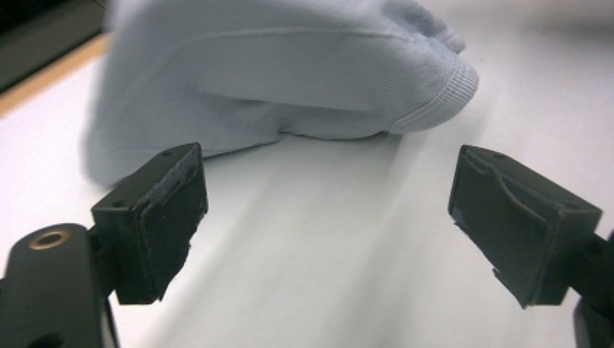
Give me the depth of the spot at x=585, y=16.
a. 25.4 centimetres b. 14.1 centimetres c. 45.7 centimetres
a. 25.4 centimetres
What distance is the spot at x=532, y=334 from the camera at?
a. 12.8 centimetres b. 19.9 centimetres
a. 12.8 centimetres
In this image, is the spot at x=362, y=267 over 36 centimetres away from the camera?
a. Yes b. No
b. No
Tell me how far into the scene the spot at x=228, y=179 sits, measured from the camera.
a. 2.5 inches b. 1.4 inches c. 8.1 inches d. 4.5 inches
c. 8.1 inches
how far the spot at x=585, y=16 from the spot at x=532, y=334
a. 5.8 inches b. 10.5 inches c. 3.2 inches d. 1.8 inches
b. 10.5 inches
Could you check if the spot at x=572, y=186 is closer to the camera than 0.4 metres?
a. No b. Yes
b. Yes
